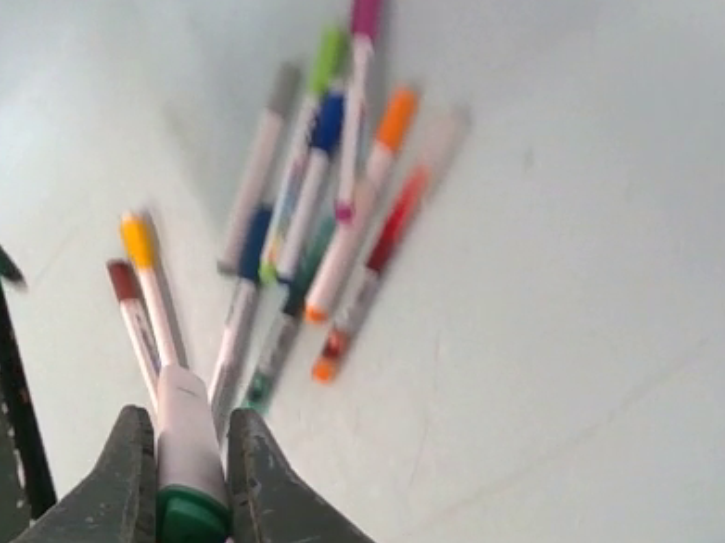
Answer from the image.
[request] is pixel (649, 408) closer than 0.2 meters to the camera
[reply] no
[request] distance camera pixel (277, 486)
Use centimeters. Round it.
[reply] roughly 10 centimeters
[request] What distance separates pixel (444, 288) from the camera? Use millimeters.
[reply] roughly 388 millimeters
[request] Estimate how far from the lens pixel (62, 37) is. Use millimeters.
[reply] roughly 551 millimeters
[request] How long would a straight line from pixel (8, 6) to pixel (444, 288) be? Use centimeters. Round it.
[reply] roughly 43 centimeters
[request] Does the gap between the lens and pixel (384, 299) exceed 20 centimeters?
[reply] yes
